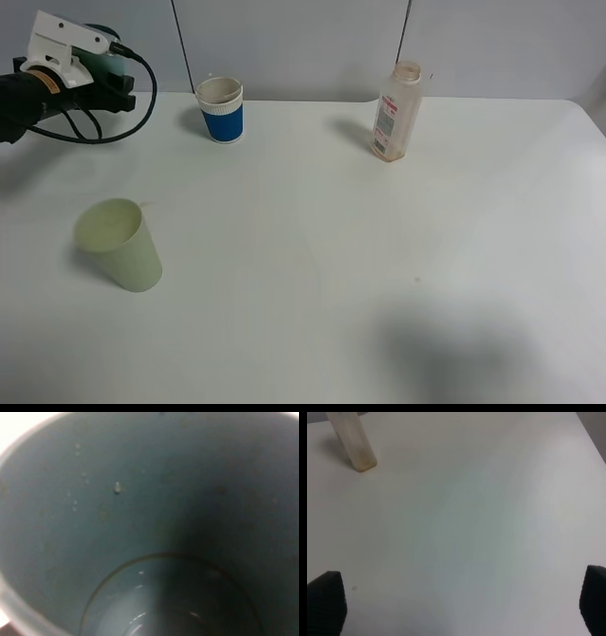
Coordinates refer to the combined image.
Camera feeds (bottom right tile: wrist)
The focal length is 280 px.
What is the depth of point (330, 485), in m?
0.493
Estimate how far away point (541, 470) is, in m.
0.479
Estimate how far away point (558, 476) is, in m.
0.468
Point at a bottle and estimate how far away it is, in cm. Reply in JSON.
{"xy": [353, 442], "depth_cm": 46.4}
